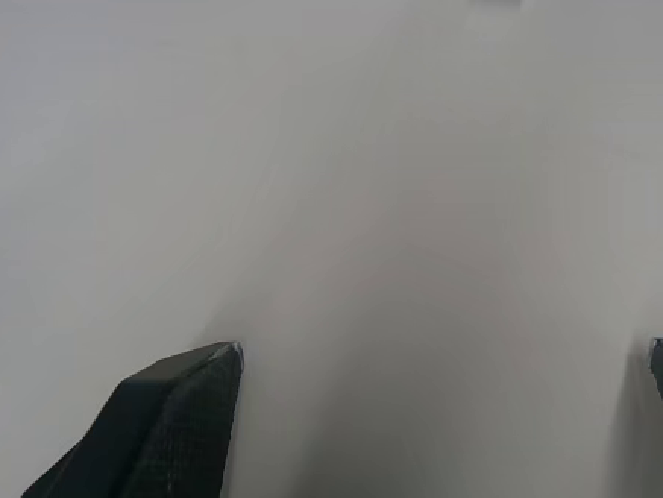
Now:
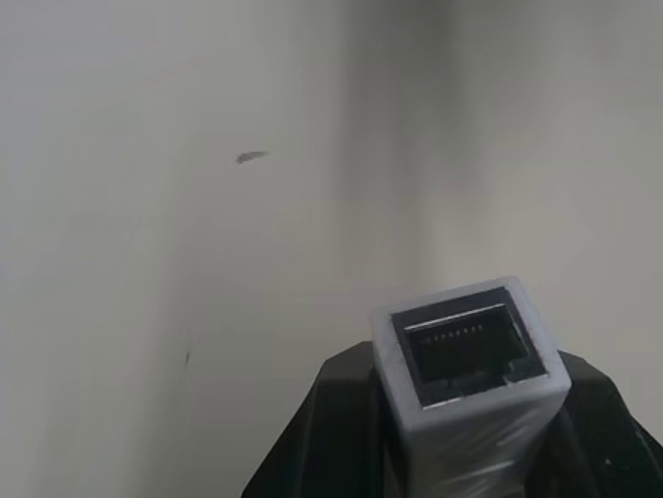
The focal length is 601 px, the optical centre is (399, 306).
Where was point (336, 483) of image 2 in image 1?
on the gripper
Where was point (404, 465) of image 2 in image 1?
on the gripper
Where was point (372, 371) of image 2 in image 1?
on the gripper
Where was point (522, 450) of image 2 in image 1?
on the gripper
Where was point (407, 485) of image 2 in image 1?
on the gripper
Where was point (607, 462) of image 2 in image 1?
on the gripper
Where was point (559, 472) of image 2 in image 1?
on the gripper
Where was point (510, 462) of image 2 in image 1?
on the gripper
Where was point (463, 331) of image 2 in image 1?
out of view
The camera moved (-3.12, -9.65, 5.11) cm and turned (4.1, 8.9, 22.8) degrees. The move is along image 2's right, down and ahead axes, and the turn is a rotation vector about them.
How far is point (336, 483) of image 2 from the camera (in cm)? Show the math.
In image 1: it moves with the camera, so can't triangulate
Estimated depth ~ 6.3 cm
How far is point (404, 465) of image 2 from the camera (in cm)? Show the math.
In image 1: it moves with the camera, so can't triangulate
Estimated depth ~ 7.7 cm
